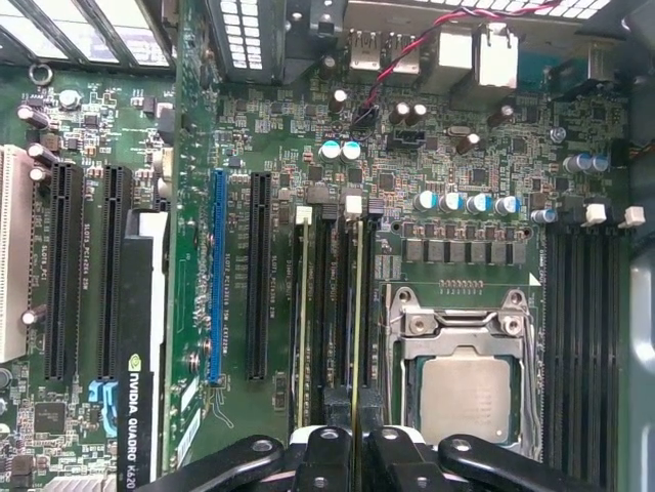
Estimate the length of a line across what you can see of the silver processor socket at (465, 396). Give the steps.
Real size ≈ 4.4 cm
Edge pixels: (420, 396), (511, 396)
Size in the image = 511 − 420 = 91 px
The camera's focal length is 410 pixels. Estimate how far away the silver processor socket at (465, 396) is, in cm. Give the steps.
Depth = focal length × real size ÷ size in the image = 410 × 4.4 ÷ 91 = 19.8 cm
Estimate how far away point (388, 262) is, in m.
0.190
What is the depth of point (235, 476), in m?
0.092
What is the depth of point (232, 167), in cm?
18.3
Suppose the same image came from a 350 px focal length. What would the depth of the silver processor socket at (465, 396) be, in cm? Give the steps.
Depth = focal length × real size ÷ size in the image = 350 × 4.4 ÷ 91 = 16.9 cm
